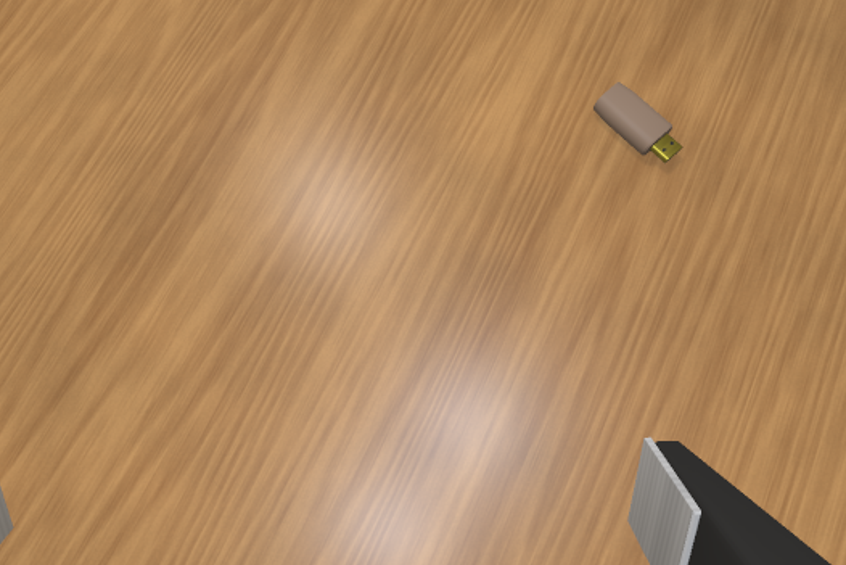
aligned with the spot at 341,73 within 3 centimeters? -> No.
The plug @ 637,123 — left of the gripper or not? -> No.
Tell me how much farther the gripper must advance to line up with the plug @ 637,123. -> About 133 millimeters.
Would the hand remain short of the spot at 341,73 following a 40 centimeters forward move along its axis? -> No.
